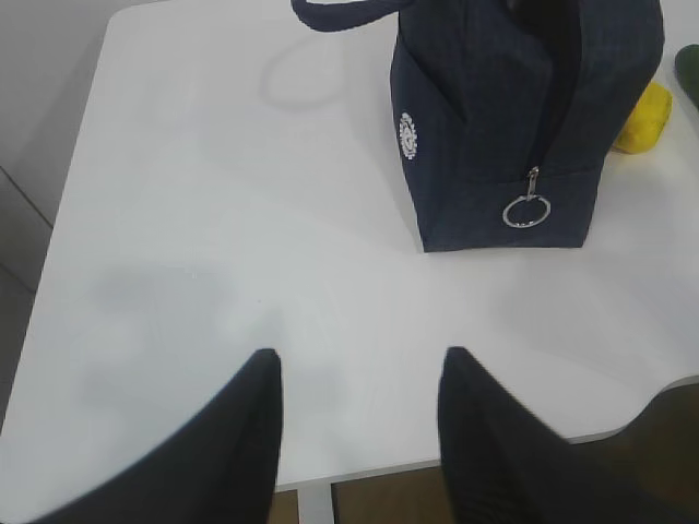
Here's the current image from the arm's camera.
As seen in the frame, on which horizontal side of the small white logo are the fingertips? left
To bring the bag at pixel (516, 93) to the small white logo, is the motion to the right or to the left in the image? left
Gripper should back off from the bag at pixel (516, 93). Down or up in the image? down
